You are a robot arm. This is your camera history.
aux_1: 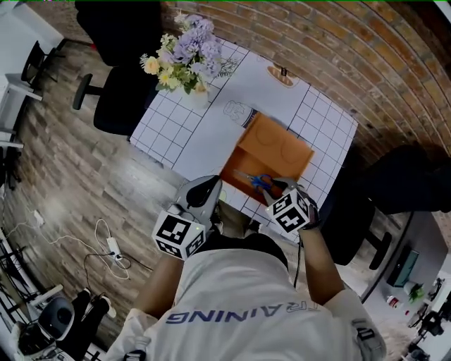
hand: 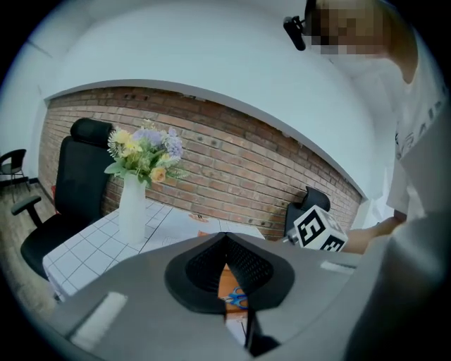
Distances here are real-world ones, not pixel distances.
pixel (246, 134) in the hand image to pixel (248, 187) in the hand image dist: 13.0 in
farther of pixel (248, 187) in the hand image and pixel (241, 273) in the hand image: Pixel (248, 187) in the hand image
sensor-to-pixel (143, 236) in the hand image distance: 11.7 in
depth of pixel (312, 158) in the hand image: 28.5 in
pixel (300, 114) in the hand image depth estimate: 20.3 in
